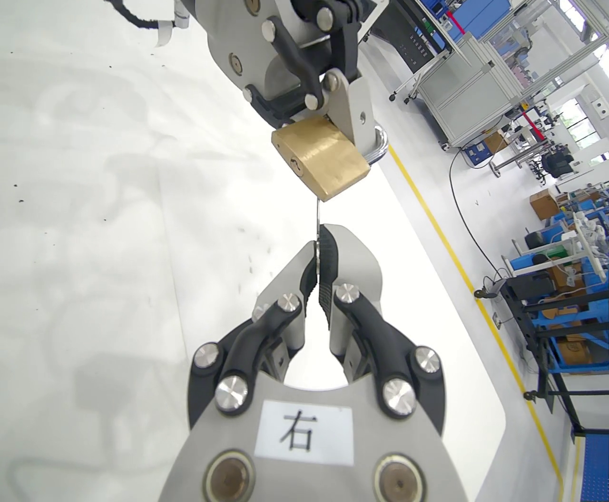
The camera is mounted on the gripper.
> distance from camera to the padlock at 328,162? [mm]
114 mm.
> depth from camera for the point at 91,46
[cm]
26.1 cm.
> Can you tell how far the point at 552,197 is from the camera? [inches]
148.9 in.
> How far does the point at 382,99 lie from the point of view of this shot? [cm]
236.9 cm.
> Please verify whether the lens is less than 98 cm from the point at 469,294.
Nope.
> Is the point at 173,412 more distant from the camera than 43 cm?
Nope.
